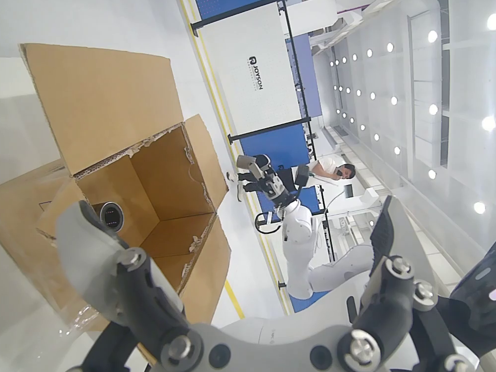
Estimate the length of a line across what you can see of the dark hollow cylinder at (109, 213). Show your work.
Physical span: about 5.0 cm
Edges: (103, 203), (120, 229)
Span in pixels = sqrt((120 - 103)^2 + (229 - 203)^2) = 31 px
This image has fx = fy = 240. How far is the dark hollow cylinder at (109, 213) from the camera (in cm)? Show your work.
Distance = focal length * physical span / span in pixels = 240 * 5.0 / 31 = 38.7 cm
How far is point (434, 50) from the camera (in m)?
5.186
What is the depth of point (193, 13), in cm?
267.1
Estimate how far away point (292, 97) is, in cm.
297.7
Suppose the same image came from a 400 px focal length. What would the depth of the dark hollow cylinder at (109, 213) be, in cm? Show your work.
Distance = focal length * physical span / span in pixels = 400 * 5.0 / 31 = 64.5 cm
